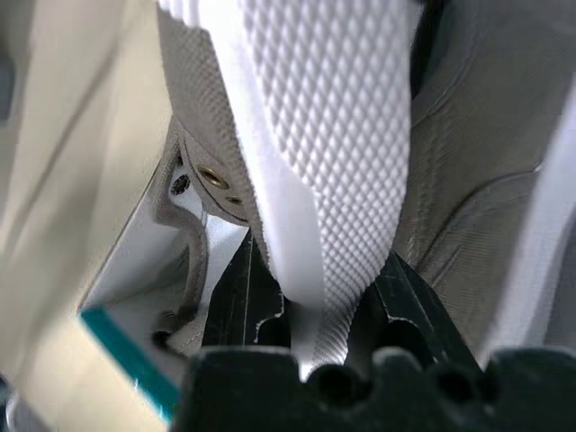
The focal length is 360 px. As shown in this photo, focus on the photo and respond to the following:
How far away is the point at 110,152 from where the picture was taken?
23.2cm

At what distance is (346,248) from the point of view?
0.205 feet

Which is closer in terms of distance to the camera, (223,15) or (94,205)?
(223,15)

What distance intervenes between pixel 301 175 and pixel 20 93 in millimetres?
289

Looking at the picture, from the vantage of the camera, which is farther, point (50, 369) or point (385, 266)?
point (50, 369)

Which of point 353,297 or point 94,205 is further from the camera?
point 94,205

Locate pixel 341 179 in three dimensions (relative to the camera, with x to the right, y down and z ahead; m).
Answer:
(0.010, -0.006, 0.063)

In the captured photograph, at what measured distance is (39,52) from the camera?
0.249 meters

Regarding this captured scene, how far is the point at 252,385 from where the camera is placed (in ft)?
0.174

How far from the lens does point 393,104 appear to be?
2.51 inches

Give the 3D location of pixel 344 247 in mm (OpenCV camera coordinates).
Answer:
(10, 6, 62)

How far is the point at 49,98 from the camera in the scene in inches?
9.79

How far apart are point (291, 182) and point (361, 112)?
0.017 metres

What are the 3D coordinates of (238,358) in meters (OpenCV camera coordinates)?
(-0.007, 0.023, 0.057)

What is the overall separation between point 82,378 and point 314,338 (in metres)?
0.247

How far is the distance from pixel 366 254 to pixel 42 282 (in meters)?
0.278

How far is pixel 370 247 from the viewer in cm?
6.4

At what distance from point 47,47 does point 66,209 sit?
11.5 cm

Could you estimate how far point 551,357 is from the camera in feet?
0.196

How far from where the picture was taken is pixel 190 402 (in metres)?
0.051

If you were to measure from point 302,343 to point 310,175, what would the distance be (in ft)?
0.112
